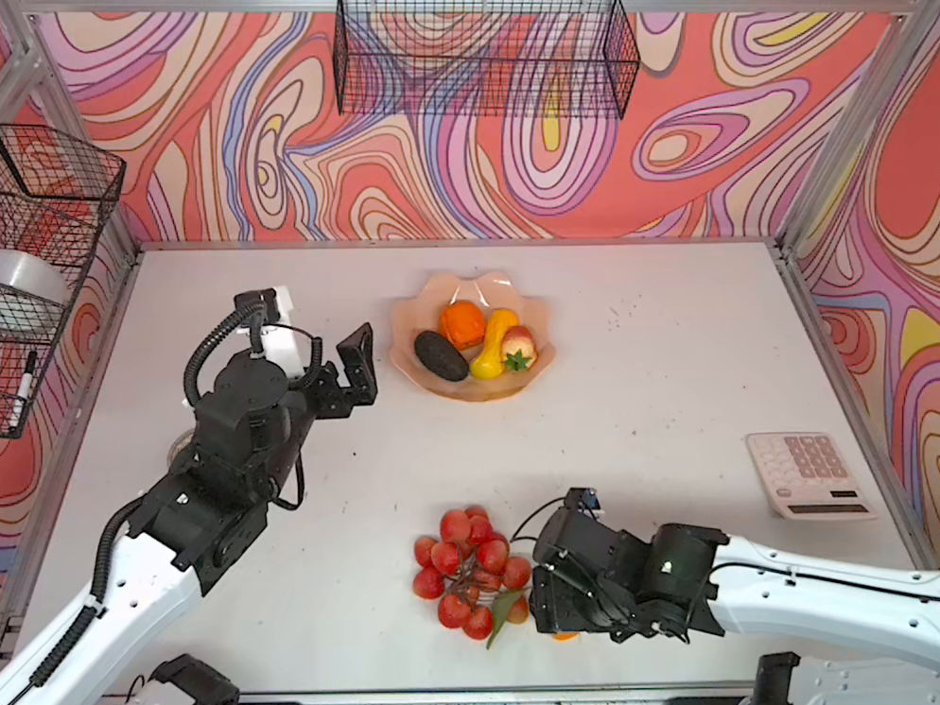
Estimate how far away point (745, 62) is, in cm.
103.1
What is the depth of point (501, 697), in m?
0.78
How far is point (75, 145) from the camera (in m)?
0.85
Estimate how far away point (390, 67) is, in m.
1.04
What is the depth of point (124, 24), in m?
0.96
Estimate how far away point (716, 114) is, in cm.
110.0
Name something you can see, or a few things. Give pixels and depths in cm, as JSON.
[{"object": "dark fake avocado", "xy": [445, 358], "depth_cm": 103.0}, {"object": "fake strawberry bunch", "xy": [476, 579], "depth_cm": 82.8}, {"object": "large fake orange", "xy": [463, 321], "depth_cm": 105.1}, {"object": "peach scalloped fruit bowl", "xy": [410, 316], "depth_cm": 109.4}]
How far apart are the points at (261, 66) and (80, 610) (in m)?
0.79
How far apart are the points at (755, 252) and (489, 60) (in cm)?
60.4
